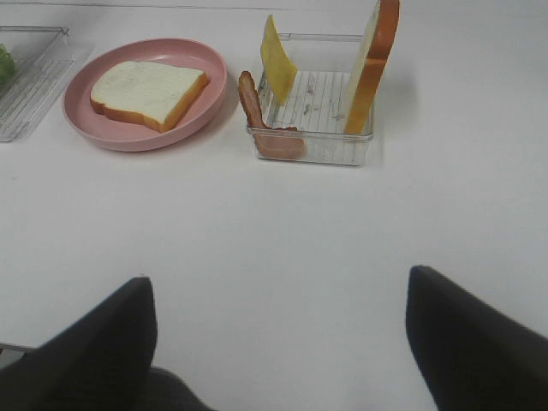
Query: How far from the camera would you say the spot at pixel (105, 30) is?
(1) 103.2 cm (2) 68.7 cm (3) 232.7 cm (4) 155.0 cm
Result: 2
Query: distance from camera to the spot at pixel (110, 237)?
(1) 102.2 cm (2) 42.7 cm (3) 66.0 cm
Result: 2
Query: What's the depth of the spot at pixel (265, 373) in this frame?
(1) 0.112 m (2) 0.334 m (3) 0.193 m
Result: 2
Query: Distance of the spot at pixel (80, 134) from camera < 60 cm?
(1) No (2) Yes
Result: 2
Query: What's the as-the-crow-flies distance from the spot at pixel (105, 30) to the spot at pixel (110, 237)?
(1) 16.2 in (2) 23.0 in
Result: 1
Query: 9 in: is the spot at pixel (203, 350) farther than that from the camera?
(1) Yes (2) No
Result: 1
